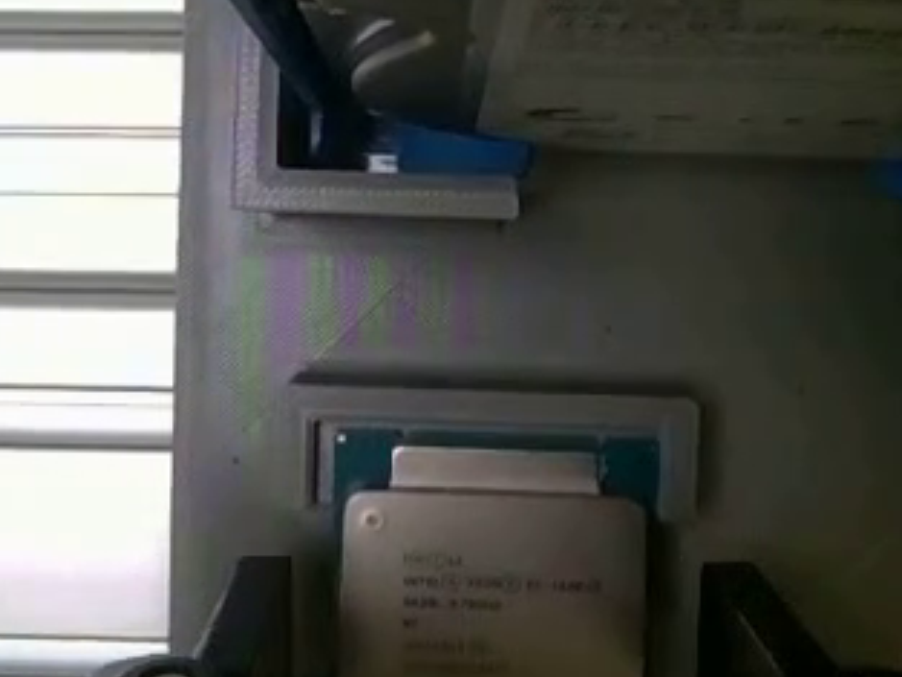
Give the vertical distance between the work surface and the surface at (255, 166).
4.3 cm
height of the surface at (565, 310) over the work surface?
0.0 cm
